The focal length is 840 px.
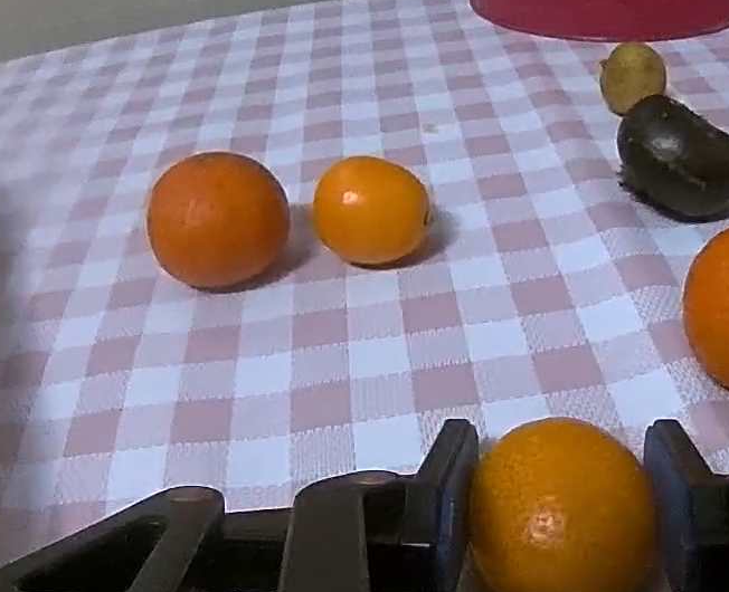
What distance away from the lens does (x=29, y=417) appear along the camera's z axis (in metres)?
0.21

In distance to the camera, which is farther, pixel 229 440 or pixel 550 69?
pixel 550 69

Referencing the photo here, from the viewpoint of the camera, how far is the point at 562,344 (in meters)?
0.20

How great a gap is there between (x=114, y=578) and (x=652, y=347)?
0.14 m

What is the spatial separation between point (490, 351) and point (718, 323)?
6.0cm

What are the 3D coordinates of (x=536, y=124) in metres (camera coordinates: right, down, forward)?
(0.062, -0.063, 0.299)

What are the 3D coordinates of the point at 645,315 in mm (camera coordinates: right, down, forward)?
(71, 5, 204)

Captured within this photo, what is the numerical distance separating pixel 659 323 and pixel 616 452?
7.8 centimetres

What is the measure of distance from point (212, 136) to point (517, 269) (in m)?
0.16

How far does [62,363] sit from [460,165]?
0.15 metres

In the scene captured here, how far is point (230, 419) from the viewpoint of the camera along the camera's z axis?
20.0 cm

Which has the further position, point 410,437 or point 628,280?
point 628,280

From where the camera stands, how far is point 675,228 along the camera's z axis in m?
0.23

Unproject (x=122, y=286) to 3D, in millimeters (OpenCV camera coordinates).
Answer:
(-76, -2, 254)

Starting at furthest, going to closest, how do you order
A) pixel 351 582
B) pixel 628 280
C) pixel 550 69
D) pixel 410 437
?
pixel 550 69, pixel 628 280, pixel 410 437, pixel 351 582

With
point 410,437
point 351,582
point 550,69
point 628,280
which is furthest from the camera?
point 550,69

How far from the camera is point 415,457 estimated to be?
18.2 cm

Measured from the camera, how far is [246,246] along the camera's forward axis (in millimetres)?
232

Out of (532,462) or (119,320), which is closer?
(532,462)

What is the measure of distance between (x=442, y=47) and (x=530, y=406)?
234mm

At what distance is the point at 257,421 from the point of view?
19.8 cm

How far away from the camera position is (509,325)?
21.2 cm

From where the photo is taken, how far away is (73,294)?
0.26 metres
